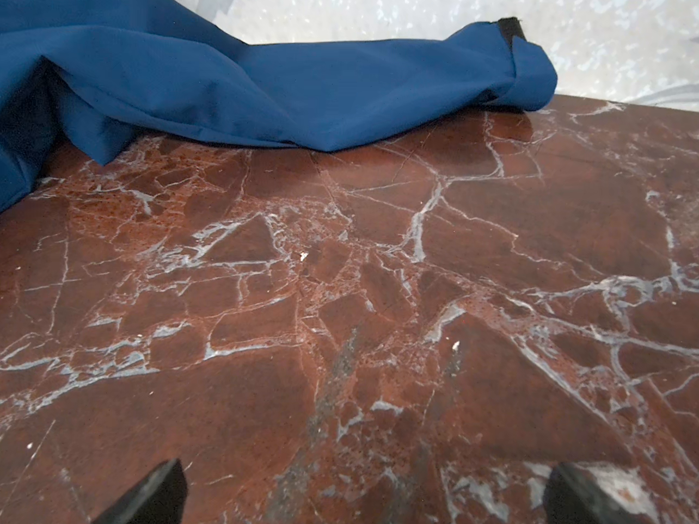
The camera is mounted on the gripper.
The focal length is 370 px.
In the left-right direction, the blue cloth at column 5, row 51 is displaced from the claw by 22 cm left.
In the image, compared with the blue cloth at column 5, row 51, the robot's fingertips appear lower.
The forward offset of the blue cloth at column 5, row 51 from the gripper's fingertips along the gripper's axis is 20 cm.
